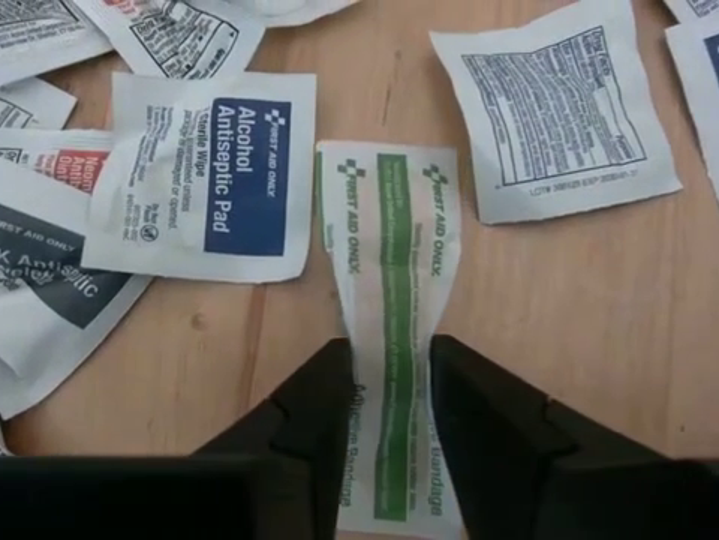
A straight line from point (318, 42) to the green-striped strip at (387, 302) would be two inches long.
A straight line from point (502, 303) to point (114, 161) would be three inches long.
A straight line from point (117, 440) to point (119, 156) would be two inches long.
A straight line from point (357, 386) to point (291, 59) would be three inches long.
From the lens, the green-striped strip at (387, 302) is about four inches away.
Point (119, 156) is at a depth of four inches.
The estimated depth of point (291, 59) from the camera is four inches.
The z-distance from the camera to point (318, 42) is four inches.
